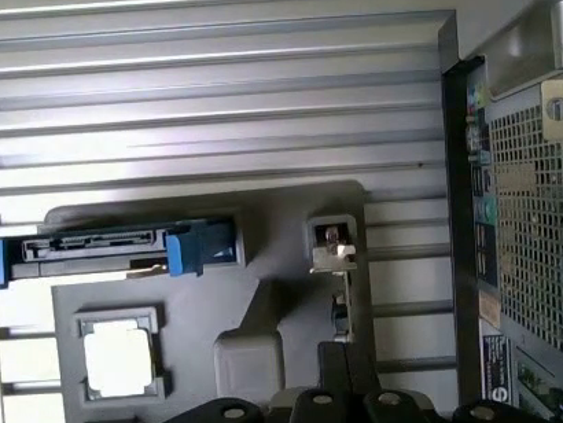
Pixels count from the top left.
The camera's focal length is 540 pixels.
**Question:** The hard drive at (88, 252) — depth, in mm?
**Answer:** 223 mm.

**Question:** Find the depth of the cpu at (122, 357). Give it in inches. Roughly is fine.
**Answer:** 14 in.

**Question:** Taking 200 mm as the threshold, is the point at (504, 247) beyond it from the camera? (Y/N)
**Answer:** Y.

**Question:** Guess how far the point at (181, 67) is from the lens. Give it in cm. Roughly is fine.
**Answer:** 37 cm.

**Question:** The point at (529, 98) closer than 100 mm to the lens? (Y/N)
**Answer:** N.

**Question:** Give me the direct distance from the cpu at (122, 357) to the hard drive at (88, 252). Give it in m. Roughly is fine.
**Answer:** 0.17 m.

